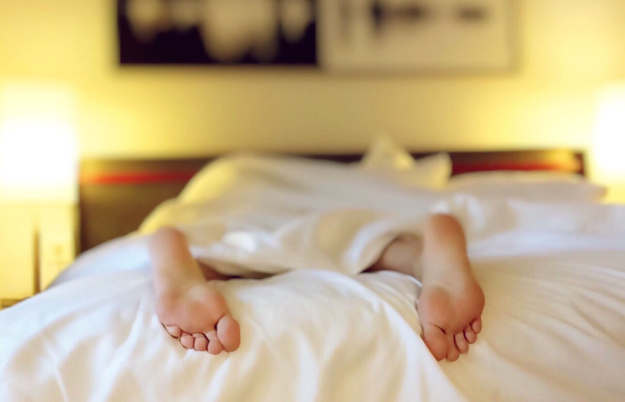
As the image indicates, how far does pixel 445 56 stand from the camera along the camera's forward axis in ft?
7.41

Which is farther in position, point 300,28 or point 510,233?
point 300,28

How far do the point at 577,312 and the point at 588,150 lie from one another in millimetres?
1751

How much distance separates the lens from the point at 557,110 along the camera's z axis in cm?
235

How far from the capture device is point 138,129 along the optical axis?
2.05m

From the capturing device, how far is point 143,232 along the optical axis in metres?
1.43

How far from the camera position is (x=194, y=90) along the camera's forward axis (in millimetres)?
2088

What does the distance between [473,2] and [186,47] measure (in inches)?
43.7

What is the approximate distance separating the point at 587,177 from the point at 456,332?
1.76m

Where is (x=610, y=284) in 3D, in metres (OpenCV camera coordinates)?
(0.39, 0.11, 0.77)

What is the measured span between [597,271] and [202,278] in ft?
1.76

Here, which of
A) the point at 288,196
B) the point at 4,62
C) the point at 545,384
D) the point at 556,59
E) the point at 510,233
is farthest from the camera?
the point at 556,59

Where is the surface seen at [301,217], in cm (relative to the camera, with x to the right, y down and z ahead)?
(-3, 4, 131)

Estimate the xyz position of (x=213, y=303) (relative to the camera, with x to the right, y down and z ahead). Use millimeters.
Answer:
(-117, 120, 696)

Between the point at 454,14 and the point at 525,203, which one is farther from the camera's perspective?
the point at 454,14

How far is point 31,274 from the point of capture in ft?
4.96

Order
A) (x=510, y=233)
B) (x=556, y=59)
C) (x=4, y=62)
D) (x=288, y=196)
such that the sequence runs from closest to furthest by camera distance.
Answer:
(x=510, y=233), (x=288, y=196), (x=4, y=62), (x=556, y=59)

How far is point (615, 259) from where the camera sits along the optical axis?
84 centimetres

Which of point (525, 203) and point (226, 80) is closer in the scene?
point (525, 203)

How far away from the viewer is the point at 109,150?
6.63 feet

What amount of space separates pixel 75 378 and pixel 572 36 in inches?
91.5

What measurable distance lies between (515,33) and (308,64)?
84 cm

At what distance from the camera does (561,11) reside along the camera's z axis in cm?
236
